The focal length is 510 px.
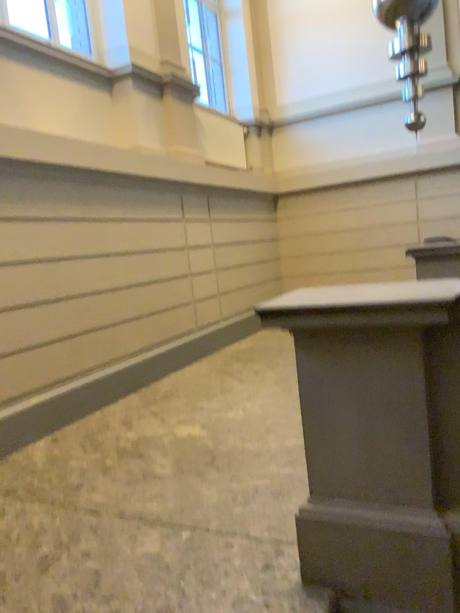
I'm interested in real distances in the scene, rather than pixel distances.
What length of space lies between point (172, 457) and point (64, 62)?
3.65 m

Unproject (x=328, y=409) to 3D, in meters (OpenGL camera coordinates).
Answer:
(0.32, -0.36, -1.66)

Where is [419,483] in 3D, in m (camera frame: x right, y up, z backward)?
(0.59, -0.57, -1.58)

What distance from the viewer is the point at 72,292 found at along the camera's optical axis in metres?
3.97

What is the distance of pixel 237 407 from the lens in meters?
3.76

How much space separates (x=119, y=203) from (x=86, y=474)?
255cm

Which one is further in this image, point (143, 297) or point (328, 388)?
point (143, 297)

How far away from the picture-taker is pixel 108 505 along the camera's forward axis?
2.47 m

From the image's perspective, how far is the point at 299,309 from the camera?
1585 millimetres

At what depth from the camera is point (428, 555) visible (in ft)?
5.09

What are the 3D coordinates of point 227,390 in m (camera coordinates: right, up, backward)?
(-0.01, -0.75, -4.24)

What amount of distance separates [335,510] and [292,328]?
0.63 metres

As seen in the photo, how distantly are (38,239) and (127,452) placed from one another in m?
1.67

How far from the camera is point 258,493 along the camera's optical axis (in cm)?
241

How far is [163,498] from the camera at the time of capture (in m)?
2.47

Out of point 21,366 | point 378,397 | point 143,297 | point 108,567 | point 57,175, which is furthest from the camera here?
point 143,297

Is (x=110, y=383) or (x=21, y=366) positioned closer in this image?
(x=21, y=366)

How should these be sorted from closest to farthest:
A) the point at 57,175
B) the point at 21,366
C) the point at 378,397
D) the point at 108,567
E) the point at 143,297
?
the point at 378,397 < the point at 108,567 < the point at 21,366 < the point at 57,175 < the point at 143,297

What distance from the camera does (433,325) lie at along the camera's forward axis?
1479 mm

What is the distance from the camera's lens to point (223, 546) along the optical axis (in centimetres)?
202

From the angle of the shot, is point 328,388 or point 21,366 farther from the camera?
point 21,366

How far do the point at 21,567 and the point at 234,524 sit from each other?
2.85 feet

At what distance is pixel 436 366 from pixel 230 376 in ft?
10.9
